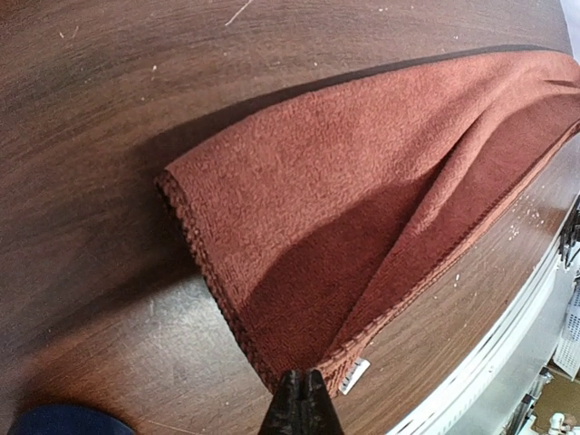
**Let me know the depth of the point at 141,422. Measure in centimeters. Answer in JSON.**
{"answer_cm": 12.5}

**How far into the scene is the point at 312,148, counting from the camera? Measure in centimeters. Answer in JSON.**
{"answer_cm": 13.4}

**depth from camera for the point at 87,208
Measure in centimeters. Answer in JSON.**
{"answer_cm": 10.1}

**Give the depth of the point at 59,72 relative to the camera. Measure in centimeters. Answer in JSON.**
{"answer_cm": 8.4}

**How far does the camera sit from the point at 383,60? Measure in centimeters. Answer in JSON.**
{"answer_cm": 15.7}

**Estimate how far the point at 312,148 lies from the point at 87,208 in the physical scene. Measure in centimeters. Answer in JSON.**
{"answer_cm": 10.0}

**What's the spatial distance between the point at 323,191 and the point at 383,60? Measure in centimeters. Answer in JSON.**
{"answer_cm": 9.2}

